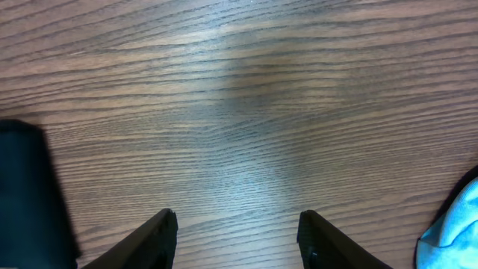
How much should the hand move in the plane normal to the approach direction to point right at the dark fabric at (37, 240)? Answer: Shift 18.6 cm left and 11.2 cm down.
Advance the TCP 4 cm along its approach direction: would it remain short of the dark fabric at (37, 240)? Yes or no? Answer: Yes
